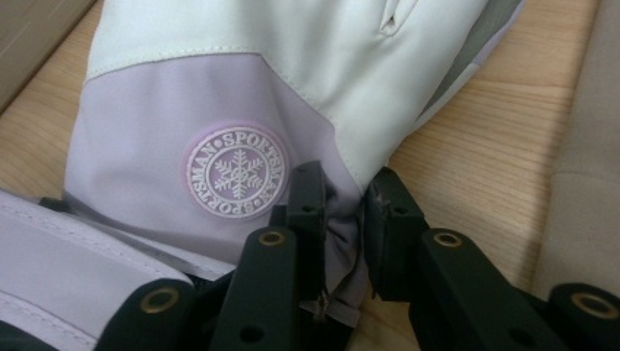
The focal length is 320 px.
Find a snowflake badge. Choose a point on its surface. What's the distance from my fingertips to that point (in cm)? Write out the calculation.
Where the fingertips would meet: pixel (334, 199), depth ≈ 11.2 cm
Snowflake badge: pixel (236, 174), depth ≈ 8.8 cm
Forward = object depth - fingertip depth = 8.8 - 11.2 = -2.4 cm
Right of the fingertips ≈ -2.9 cm
Down from the fingertips ≈ -0.9 cm
Straight-line distance = sqrt(forward^2 + right^2 + down^2) = sqrt((-2.4)^2 + (-2.9)^2 + (-0.9)^2) = 3.9 cm
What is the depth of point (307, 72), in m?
0.089
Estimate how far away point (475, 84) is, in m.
0.129
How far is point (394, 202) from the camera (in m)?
0.080
